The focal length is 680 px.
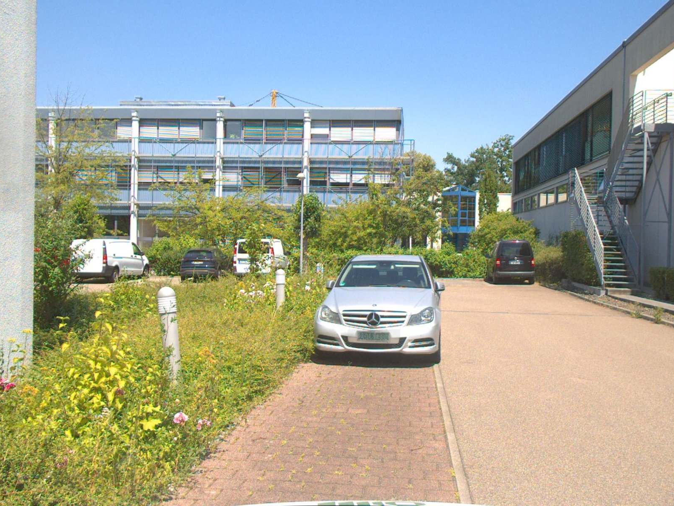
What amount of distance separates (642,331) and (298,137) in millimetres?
40853

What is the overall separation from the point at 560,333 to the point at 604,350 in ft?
7.09

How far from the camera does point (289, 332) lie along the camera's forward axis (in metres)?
9.31

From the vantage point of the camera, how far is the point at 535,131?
155 feet

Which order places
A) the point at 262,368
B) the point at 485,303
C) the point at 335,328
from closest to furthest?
the point at 262,368 → the point at 335,328 → the point at 485,303

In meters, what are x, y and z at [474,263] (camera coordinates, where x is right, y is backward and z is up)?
(6.84, -33.77, -0.52)

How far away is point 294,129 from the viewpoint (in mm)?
46792

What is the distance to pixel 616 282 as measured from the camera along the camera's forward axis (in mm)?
23724

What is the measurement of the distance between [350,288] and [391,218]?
24.6 metres

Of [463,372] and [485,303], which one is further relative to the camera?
[485,303]

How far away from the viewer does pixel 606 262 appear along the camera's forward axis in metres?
23.4

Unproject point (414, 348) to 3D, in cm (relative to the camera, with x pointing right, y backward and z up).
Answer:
(102, -898, -120)

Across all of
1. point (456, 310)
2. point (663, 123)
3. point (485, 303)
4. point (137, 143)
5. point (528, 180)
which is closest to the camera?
point (456, 310)

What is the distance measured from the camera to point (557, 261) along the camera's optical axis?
93.8ft

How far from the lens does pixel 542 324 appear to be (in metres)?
14.6

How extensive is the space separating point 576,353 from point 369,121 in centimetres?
3658

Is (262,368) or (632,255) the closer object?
(262,368)

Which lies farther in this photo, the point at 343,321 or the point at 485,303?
the point at 485,303

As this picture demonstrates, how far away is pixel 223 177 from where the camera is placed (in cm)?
3806

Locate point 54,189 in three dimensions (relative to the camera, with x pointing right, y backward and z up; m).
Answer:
(-15.89, -38.26, 3.40)

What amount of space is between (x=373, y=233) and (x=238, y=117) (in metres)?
15.9

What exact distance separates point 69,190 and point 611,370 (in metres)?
36.2

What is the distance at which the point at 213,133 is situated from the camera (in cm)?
4963
